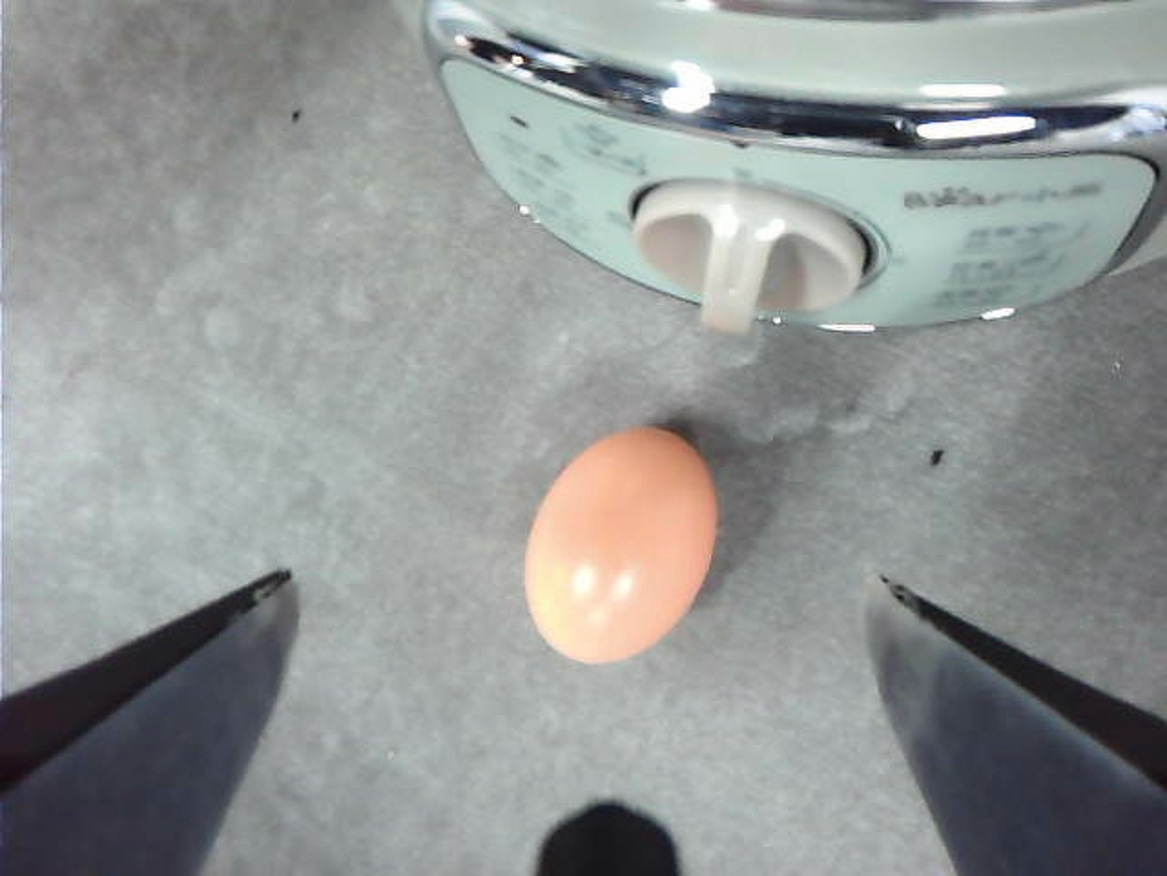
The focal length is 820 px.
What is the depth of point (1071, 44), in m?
0.088
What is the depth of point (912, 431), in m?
0.208
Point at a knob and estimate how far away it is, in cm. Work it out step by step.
Position in the image: (752, 247)
Edge pixels: (638, 244), (861, 276)
Apparent span = √((861 − 638)² + (276 − 244)²) = 225 px
Actual span ≈ 3.6 cm
Depth = focal length × actual span ÷ apparent span = 820 × 3.6 ÷ 225 = 13.1 cm
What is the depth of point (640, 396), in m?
0.225
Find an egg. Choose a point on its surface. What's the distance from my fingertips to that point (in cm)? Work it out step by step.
Where the fingertips would meet: pixel (597, 594), depth ≈ 13.4 cm
Egg: pixel (622, 539), depth ≈ 18.6 cm
Forward = object depth − fingertip depth = 18.6 − 13.4 = 5.2 cm
Right of the fingertips ≈ 0.6 cm
Down from the fingertips ≈ -0.2 cm
Total distance = √(forward² + right² + down²) = √(5.2² + 0.6² + (-0.2)²) = 5.2 cm
